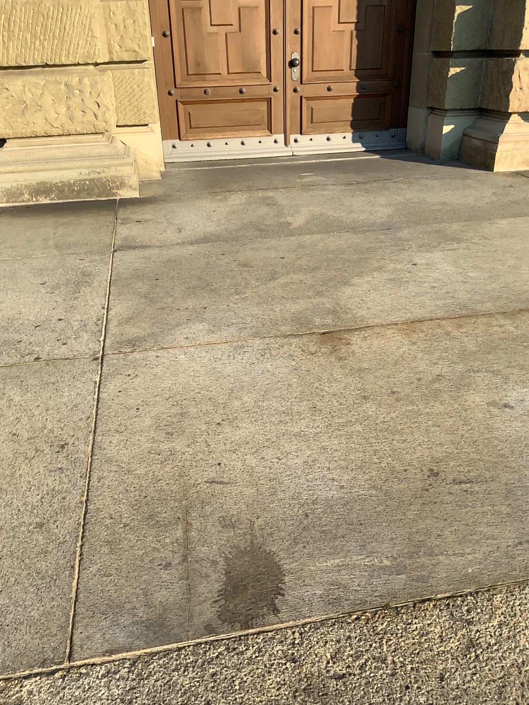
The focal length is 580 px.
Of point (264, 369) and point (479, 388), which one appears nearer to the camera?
point (479, 388)

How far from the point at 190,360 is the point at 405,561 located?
3.99 ft

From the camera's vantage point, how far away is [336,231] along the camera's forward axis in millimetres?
3869

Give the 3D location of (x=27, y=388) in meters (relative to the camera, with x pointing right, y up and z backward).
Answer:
(-0.88, -0.16, -2.19)

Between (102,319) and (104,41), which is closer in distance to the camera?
(102,319)

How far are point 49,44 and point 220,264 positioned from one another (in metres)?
2.50

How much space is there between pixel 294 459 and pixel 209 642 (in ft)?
2.17

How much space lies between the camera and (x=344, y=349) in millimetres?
2412

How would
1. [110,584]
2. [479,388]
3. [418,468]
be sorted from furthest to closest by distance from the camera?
[479,388] → [418,468] → [110,584]

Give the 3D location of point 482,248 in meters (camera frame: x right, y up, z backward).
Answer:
(1.31, 0.58, -3.49)

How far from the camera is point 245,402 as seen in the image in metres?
2.07

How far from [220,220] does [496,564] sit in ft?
10.3

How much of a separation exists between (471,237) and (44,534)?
313cm

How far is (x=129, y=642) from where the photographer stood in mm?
1227

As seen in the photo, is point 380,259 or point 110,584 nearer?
point 110,584

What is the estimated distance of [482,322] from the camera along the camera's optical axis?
8.51 feet

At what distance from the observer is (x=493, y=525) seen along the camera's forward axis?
4.97ft

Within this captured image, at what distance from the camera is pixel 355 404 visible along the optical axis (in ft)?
6.68

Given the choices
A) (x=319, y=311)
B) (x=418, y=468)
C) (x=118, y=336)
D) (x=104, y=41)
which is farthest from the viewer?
(x=104, y=41)

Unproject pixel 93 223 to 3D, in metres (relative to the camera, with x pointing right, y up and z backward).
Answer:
(-1.19, 0.85, -4.11)

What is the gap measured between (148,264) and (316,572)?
2.32 metres

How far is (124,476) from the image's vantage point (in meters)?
1.72

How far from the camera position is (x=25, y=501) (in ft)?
5.38
